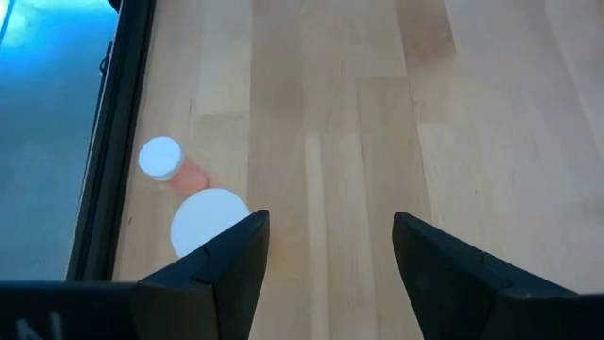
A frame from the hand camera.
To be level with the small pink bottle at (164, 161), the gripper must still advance 80 millimetres.
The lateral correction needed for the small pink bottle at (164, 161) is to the left.
